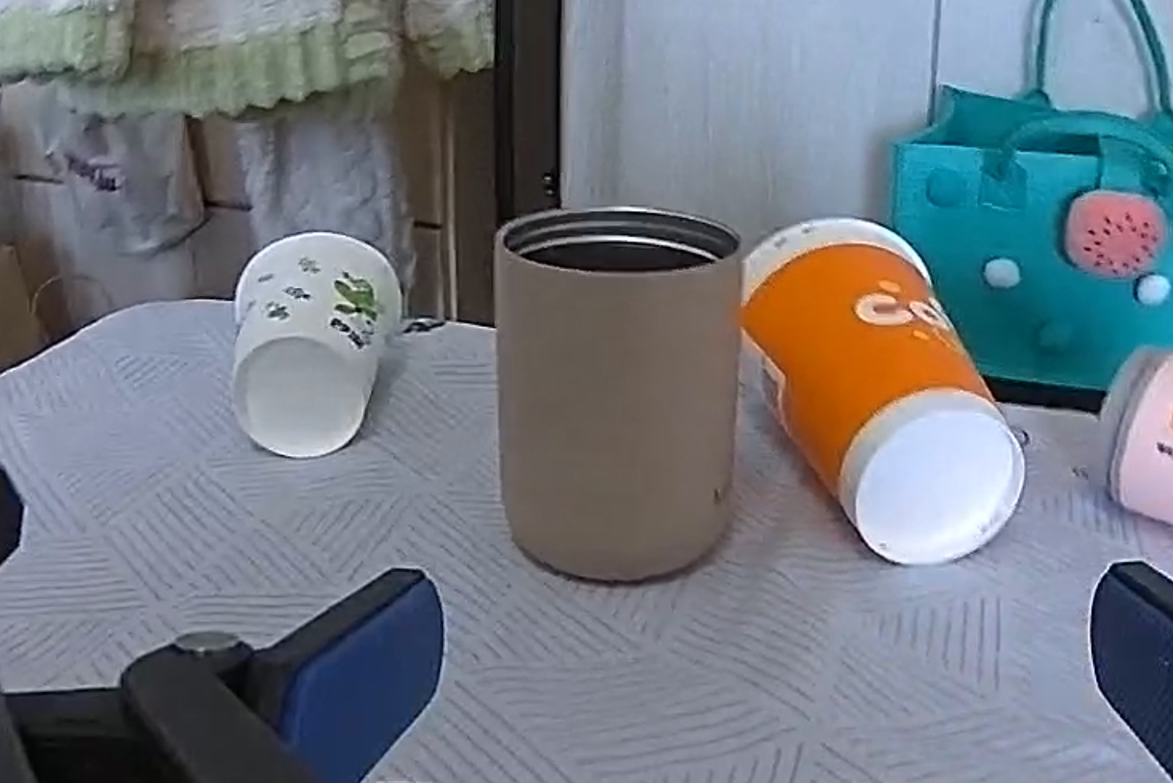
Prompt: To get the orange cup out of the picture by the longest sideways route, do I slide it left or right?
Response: left

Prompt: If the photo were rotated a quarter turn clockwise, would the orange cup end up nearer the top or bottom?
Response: bottom

